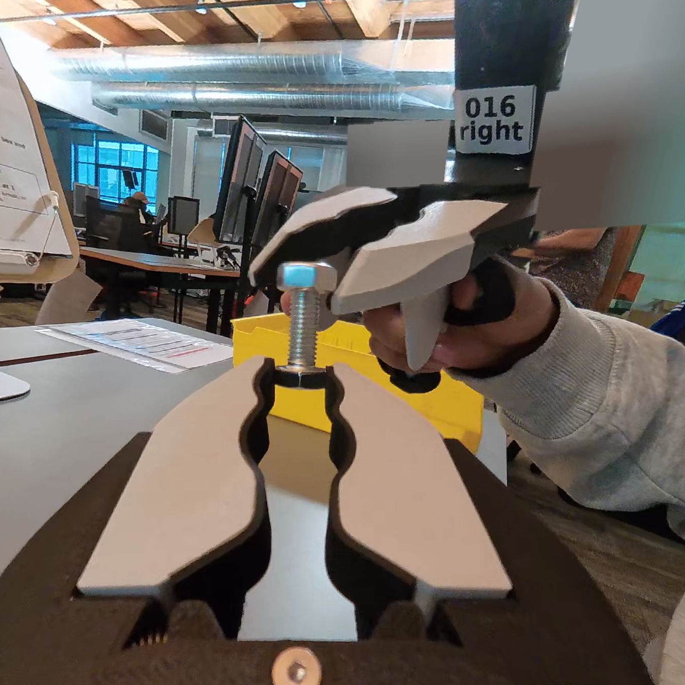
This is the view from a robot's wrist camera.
**Question:** Looking at this photo, what's the depth of the surface at [227, 313]?
**Answer:** approx. 360.5 centimetres

**Question:** Along the viewing direction, how far away is the surface at [244, 483]?
**Answer:** approx. 7.7 centimetres

**Question:** What's the straight distance from the surface at [640, 559] over to the surface at [244, 483]?
**Answer:** approx. 218.0 centimetres

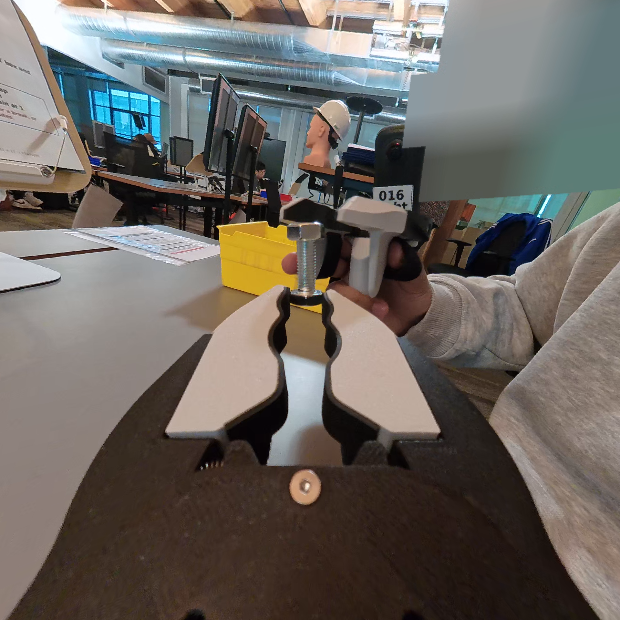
**Question:** Looking at this photo, what's the depth of the surface at [14, 127]?
**Answer:** approx. 29.0 centimetres

**Question:** Along the viewing direction, how far away is the surface at [52, 334]?
**Answer:** approx. 26.2 centimetres

**Question:** What's the straight distance from the surface at [52, 334] over to the surface at [435, 327]?
**Answer:** approx. 40.1 centimetres

